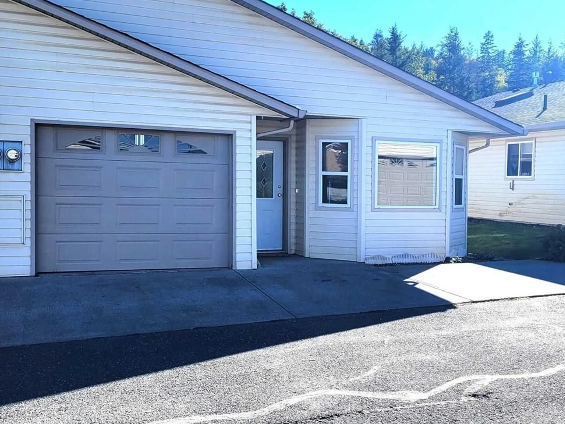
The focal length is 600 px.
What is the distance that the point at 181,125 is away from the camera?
9.85 meters

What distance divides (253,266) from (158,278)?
1667 millimetres

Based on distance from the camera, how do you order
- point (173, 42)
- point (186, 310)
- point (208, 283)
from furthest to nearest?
point (173, 42) → point (208, 283) → point (186, 310)

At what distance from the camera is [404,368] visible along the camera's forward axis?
513cm

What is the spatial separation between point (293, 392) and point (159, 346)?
1.85 m

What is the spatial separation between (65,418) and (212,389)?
104 centimetres

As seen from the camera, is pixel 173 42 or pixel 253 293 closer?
pixel 253 293

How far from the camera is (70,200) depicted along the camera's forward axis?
9540 millimetres

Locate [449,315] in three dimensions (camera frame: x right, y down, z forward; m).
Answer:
(2.04, 1.27, 7.20)

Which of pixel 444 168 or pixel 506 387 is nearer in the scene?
pixel 506 387

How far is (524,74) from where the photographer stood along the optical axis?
75.0 metres

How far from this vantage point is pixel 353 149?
11620 mm

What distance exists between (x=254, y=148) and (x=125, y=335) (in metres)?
4.67

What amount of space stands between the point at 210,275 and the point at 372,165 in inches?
159

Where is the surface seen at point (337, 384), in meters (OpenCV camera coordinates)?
(0.43, 1.36, 4.72)

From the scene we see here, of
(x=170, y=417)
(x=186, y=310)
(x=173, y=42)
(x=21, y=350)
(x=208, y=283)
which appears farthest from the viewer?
(x=173, y=42)

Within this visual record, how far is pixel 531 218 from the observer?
19435mm

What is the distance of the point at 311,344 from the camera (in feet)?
19.4

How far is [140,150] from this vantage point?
988 cm

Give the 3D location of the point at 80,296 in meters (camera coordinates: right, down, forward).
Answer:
(-2.57, 1.09, 8.01)

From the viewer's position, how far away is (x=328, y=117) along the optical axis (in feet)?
38.1

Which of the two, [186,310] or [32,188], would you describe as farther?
[32,188]

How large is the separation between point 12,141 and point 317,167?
17.5 ft
